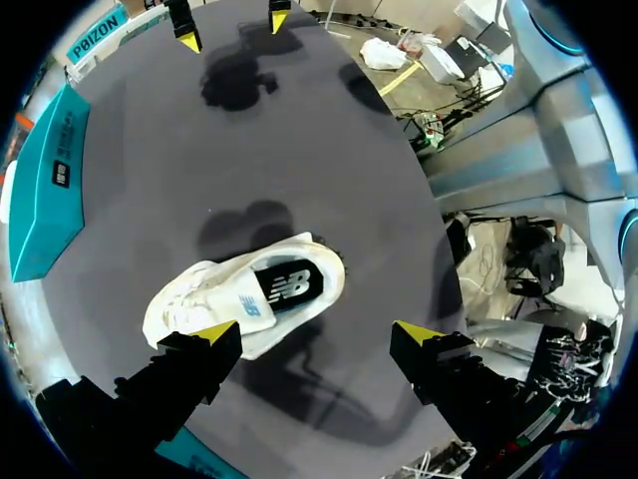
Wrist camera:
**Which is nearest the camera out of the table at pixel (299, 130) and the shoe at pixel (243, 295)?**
The shoe

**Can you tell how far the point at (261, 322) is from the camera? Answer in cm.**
About 19 cm

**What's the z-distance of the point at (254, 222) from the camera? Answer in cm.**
About 28 cm

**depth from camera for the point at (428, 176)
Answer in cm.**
About 67 cm

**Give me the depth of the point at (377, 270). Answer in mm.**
About 320 mm

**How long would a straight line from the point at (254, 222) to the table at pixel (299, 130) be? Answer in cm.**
About 16 cm

